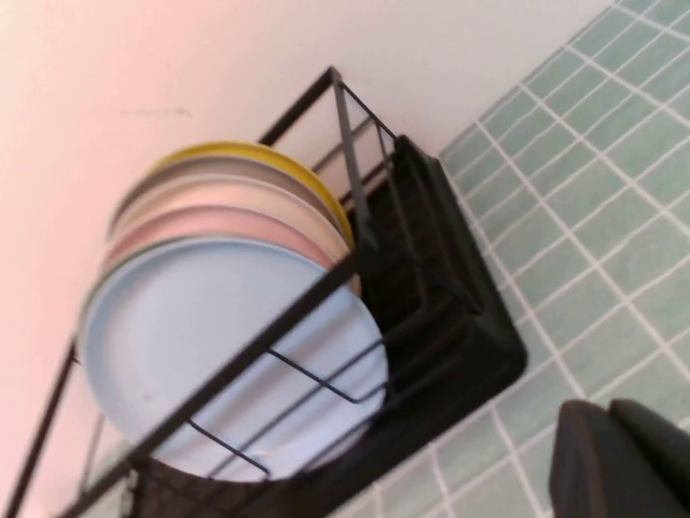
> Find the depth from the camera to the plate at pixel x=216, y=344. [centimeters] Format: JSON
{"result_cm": 42.6}
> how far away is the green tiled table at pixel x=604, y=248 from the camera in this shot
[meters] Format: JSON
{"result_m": 0.369}
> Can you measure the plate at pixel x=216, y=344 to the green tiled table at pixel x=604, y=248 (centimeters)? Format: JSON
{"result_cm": 24.4}
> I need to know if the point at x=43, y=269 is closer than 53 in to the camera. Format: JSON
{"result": true}
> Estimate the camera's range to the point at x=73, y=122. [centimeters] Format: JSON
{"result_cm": 52.2}
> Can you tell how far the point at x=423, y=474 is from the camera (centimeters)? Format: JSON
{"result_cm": 37.0}
